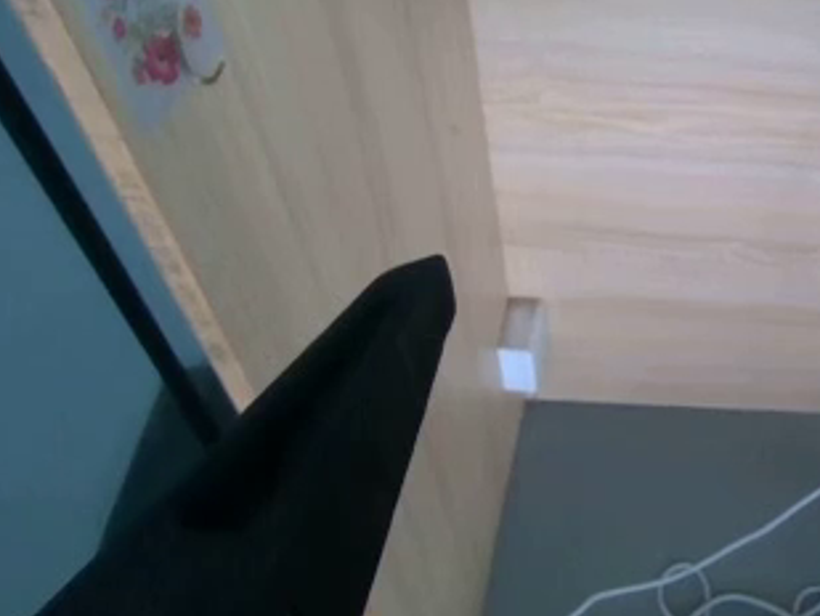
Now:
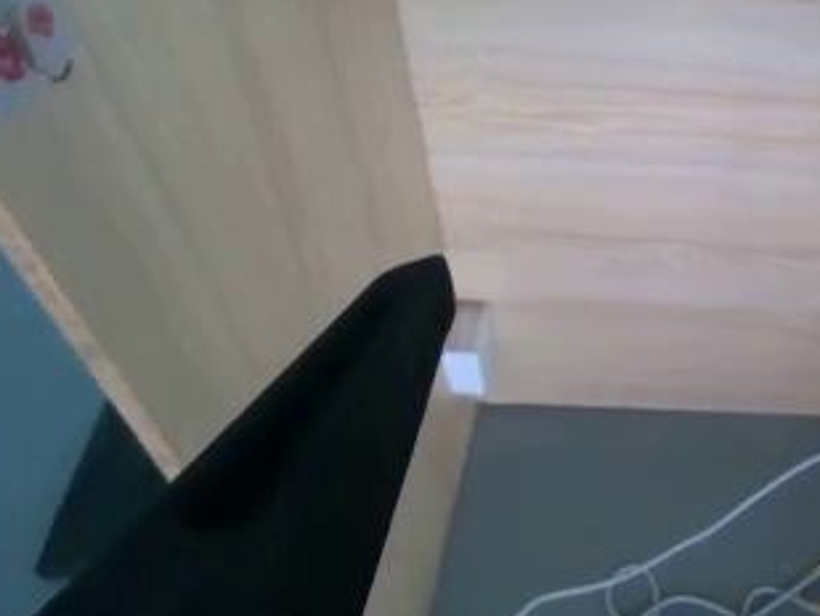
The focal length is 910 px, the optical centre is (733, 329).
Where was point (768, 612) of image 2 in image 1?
[819, 610]
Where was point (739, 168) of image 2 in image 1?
[800, 168]
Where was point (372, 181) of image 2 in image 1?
[447, 180]
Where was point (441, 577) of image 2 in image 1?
[494, 573]
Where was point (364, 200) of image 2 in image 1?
[440, 198]
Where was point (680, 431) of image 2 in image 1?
[728, 430]
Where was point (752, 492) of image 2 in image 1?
[801, 491]
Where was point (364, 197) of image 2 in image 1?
[440, 195]
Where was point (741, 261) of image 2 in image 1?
[797, 261]
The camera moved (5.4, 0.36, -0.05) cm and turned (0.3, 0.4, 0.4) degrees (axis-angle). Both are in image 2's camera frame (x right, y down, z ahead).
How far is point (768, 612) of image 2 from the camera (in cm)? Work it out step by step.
In image 1: (819, 610)
Lens distortion: small
With the camera's turn undone = (819, 610) rotated by (-0.3, -0.4, -0.4) degrees = (815, 614)
Disparity in x = 815 - 768 = 47 px
Pixels from centre = 815 - 733 = 82 px
Depth = (focal length · move right - pixels from centre · move ahead) / disparity = (910 · 5.4 - 82 · (-0.05)) / 47 = (4914 - (-4.1)) / 47 = 4918.1 / 47 = 104.6 cm
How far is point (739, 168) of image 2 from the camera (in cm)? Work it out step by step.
In image 1: (800, 168)
Lens distortion: small
With the camera's turn undone = (800, 168) rotated by (-0.3, -0.4, -0.4) degrees = (792, 173)
Disparity in x = 792 - 739 = 53 px
Pixels from centre = 792 - 733 = 59 px
Depth = (focal length · move right - pixels from centre · move ahead) / disparity = (910 · 5.4 - 59 · (-0.05)) / 53 = (4914 - (-2.95)) / 53 = 4916.95 / 53 = 92.8 cm
